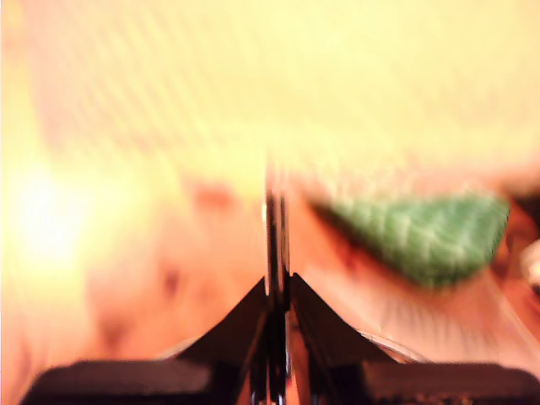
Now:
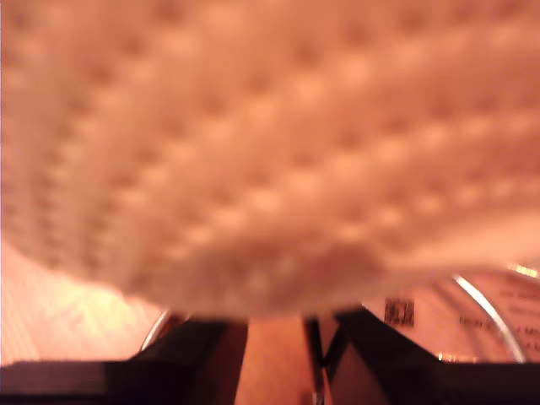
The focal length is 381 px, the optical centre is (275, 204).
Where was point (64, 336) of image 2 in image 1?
[109, 308]
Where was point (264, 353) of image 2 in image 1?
hidden
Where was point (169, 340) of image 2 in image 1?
on the gripper
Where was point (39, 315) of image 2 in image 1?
[94, 289]
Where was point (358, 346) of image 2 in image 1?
on the gripper
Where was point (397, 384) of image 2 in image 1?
on the gripper
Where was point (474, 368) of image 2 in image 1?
on the gripper
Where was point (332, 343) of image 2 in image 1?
on the gripper
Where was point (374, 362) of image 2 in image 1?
on the gripper
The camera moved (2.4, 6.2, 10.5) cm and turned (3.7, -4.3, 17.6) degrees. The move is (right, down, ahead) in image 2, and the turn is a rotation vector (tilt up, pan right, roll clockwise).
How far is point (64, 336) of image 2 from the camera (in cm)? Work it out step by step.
In image 1: (109, 308)
Lens distortion: small
Without the rotation = (109, 308) rotated by (-3.7, 4.3, -17.6) degrees = (180, 373)
Disparity in x = 180 − 64 = 116 px
Pixels from centre = 180 − 275 = -95 px
Depth = (focal length × move right − pixels from centre × move ahead) ÷ disparity = (381 × 2.4 − (-95) × 10.5) ÷ 116 = (914.4 − (-997.5)) ÷ 116 = 1911.9 ÷ 116 = 16.5 cm
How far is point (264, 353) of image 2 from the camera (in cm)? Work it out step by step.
In image 1: hidden, so can't triangulate
Estimated depth ≈ 15.3 cm
